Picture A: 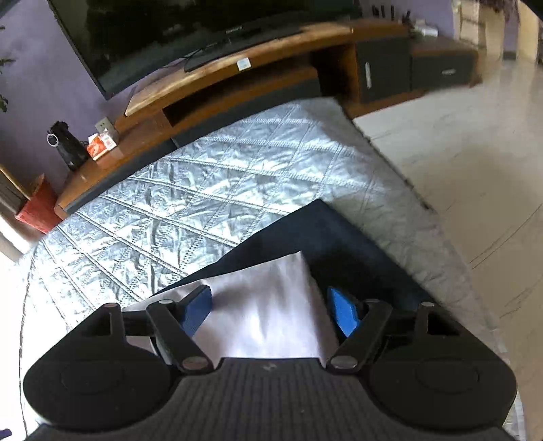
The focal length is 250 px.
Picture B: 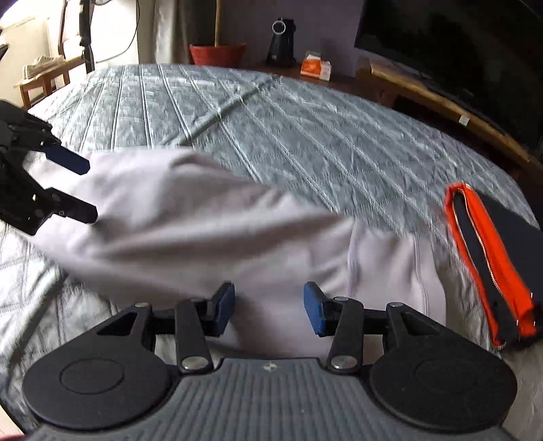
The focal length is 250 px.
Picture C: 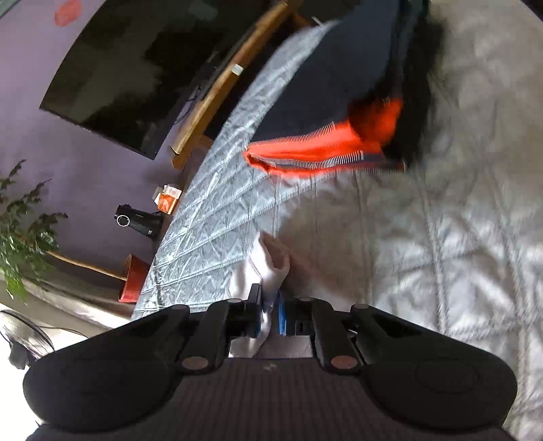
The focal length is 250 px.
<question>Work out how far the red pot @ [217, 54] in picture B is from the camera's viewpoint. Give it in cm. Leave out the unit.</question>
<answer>85.3</answer>
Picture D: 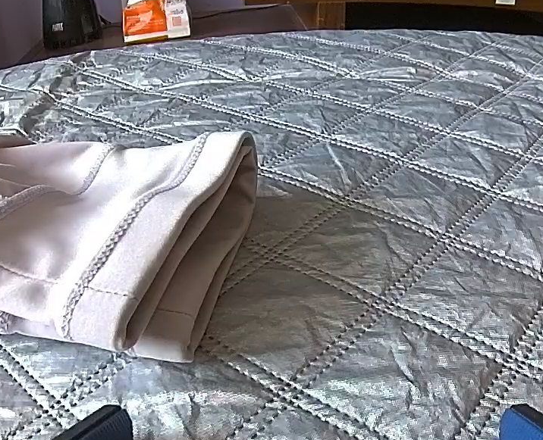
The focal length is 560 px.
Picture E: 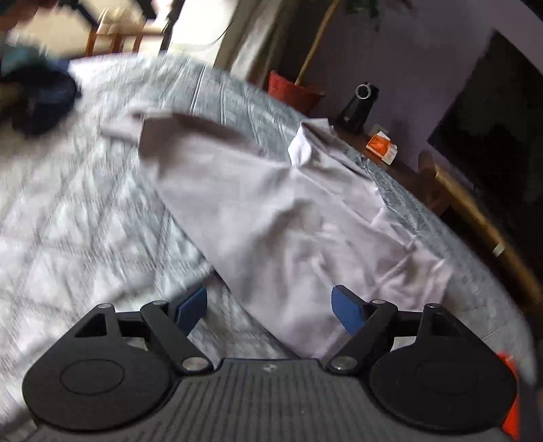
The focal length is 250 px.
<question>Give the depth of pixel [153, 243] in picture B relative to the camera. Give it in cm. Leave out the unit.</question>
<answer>15.2</answer>
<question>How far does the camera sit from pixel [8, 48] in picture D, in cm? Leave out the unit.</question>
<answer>113.0</answer>
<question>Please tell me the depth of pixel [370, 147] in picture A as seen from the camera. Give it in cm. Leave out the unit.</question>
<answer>27.0</answer>
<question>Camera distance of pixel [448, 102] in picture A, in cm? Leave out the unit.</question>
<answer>97.4</answer>
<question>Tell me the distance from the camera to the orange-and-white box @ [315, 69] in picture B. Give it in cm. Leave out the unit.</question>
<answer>91.3</answer>
